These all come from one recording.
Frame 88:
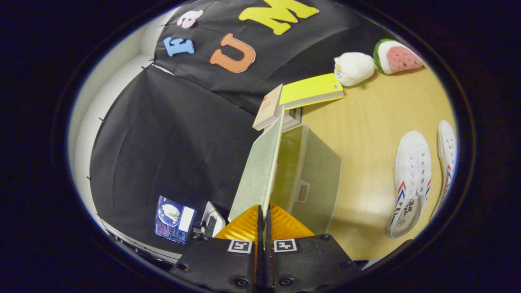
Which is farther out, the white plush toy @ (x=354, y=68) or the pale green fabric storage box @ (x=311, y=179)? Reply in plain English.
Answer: Ranking the white plush toy @ (x=354, y=68) and the pale green fabric storage box @ (x=311, y=179) by depth, the farther comes out as the white plush toy.
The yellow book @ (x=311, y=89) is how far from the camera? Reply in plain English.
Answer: Relative to the camera, the yellow book @ (x=311, y=89) sits at a depth of 42.8cm.
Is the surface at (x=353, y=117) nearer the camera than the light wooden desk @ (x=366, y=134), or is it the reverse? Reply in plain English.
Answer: Of the surface at (x=353, y=117) and the light wooden desk @ (x=366, y=134), nearest the camera position is the light wooden desk @ (x=366, y=134).
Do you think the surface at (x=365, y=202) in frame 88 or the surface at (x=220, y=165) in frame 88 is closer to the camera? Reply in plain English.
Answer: Of the surface at (x=220, y=165) in frame 88 and the surface at (x=365, y=202) in frame 88, the one nearer the lens is the surface at (x=365, y=202) in frame 88.
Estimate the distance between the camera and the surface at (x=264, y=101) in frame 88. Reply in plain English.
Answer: The surface at (x=264, y=101) in frame 88 appears at a camera distance of 66.4cm.
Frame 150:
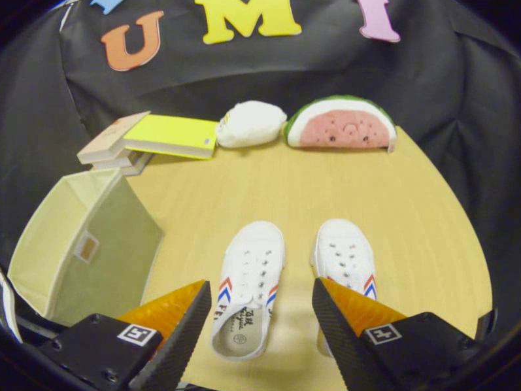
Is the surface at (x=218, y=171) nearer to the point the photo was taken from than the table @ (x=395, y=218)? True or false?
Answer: false
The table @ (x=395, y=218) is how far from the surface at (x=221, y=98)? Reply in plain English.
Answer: The distance of the surface at (x=221, y=98) from the table @ (x=395, y=218) is about 67.3cm.
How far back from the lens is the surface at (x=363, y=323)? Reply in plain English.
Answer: From the lens, the surface at (x=363, y=323) is about 7.6cm away.
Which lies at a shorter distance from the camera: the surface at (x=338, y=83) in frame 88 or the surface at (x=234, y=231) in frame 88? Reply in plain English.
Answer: Of the two, the surface at (x=338, y=83) in frame 88 and the surface at (x=234, y=231) in frame 88, the one nearest the camera is the surface at (x=234, y=231) in frame 88.
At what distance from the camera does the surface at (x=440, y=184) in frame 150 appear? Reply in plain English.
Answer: The camera sees the surface at (x=440, y=184) in frame 150 at a depth of 33.4cm.
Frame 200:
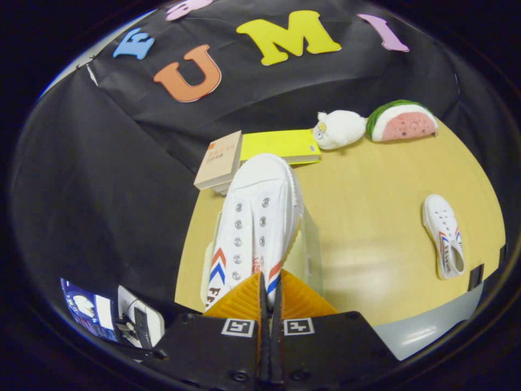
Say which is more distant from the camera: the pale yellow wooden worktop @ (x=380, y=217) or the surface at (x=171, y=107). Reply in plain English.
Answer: Ranking the pale yellow wooden worktop @ (x=380, y=217) and the surface at (x=171, y=107) by depth, the farther comes out as the surface at (x=171, y=107).
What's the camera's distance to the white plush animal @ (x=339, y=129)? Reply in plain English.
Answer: The white plush animal @ (x=339, y=129) lies at roughly 46.5cm from the camera.
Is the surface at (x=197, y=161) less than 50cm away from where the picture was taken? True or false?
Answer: false
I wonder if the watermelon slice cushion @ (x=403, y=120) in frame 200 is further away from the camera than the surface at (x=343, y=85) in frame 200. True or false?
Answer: false
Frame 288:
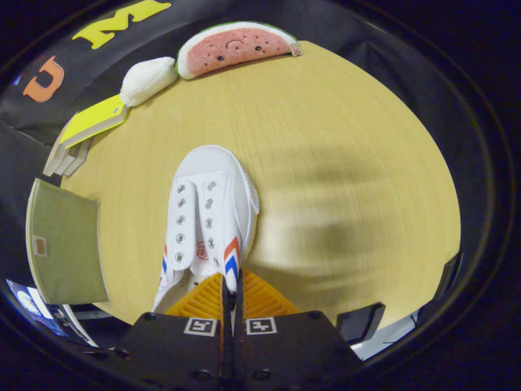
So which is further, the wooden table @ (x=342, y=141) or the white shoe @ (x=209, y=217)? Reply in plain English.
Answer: Of the wooden table @ (x=342, y=141) and the white shoe @ (x=209, y=217), the one farther from the camera is the wooden table.
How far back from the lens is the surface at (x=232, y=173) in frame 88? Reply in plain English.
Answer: Measured from the camera, the surface at (x=232, y=173) in frame 88 is 101.5cm away.
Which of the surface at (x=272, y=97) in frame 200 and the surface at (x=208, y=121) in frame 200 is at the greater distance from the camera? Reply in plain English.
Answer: Of the surface at (x=272, y=97) in frame 200 and the surface at (x=208, y=121) in frame 200, the more remote from the camera is the surface at (x=208, y=121) in frame 200.
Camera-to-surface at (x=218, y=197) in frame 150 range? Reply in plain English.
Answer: Along the camera's viewing axis, the surface at (x=218, y=197) in frame 150 is 41.3cm out.
